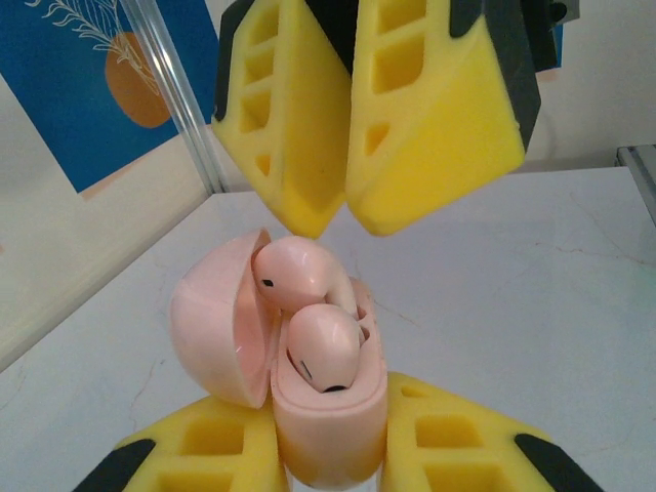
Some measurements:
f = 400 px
distance from the pink charging case near (330,425) to the spot at (451,141) is roughly 53 millimeters
distance from the spot at (160,85) to the spot at (627,375) is roughly 814 millimeters
distance from the spot at (40,141) to the spot at (251,88) is roughly 622 millimeters
distance from the spot at (241,381) to the spot at (439,333) is roughly 335 millimeters
Along the camera's viewing axis, the pink charging case near (330,425) is 60 millimeters out.
Between the spot at (160,85) and the spot at (40,141), the one that lies farther from the camera is the spot at (160,85).
The photo places the spot at (241,381) at a depth of 62 millimeters.
